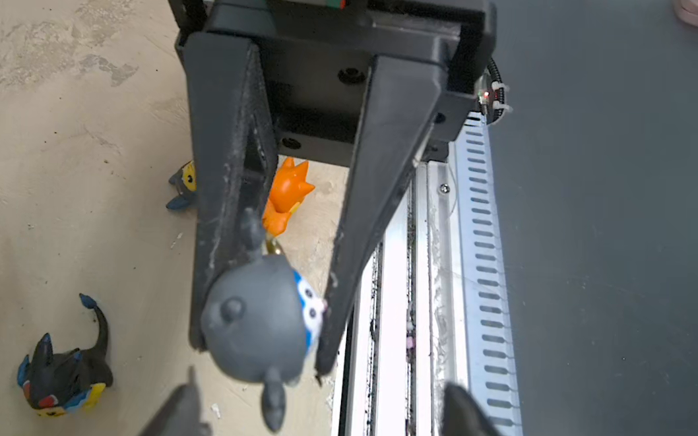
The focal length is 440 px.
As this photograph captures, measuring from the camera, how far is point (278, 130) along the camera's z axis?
162mm

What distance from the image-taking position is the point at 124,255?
360 mm

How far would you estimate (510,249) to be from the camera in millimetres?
421

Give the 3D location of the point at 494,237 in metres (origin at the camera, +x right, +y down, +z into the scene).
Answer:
(0.132, 0.014, 0.424)

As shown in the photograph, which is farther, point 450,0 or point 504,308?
point 504,308

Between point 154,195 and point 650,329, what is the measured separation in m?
0.44

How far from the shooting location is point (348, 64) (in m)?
0.12

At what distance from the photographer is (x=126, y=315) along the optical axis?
34.1 cm

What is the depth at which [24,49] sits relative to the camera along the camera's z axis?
430 millimetres

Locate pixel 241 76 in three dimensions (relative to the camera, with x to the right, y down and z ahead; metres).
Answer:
(-0.030, -0.037, 0.118)

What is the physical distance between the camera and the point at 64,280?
343 mm

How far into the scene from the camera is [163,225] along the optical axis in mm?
376

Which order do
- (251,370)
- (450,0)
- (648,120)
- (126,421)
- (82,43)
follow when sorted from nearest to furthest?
1. (251,370)
2. (450,0)
3. (126,421)
4. (82,43)
5. (648,120)

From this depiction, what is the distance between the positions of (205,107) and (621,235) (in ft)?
1.47

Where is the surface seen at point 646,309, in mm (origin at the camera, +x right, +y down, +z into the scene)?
(259, 71, 417)

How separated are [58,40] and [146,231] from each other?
0.25m

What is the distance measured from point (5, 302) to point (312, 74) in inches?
13.06

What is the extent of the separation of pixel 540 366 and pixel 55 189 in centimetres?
42.7

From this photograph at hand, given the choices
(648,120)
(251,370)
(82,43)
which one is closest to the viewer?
(251,370)

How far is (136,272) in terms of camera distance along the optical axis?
35.5cm

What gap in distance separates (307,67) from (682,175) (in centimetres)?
51.7

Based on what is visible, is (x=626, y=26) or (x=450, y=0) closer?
(x=450, y=0)

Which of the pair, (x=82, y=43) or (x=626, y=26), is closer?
(x=82, y=43)
